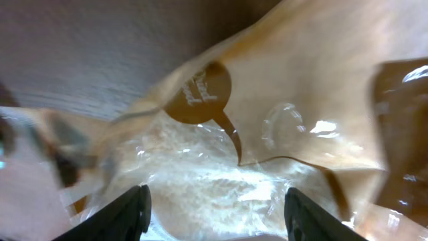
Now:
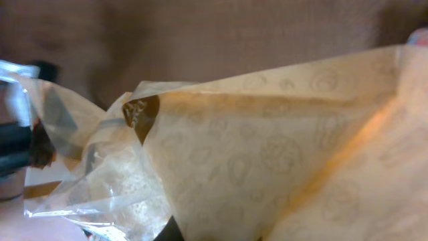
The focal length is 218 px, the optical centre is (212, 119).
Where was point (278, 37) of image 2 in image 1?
out of view
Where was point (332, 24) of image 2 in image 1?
out of view
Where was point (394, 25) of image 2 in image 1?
out of view
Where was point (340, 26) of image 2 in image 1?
out of view
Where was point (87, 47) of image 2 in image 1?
out of view
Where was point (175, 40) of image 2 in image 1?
out of view
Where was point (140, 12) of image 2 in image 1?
out of view
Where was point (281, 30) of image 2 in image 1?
out of view
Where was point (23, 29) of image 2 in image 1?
out of view
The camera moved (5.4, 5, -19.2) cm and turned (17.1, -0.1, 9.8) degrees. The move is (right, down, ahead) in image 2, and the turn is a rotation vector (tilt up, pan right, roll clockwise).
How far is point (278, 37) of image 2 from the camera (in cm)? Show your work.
In image 1: out of view, so can't triangulate
Depth by eye: about 25.7 cm
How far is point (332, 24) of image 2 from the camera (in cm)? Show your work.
In image 1: out of view, so can't triangulate
Depth by eye: about 24.0 cm
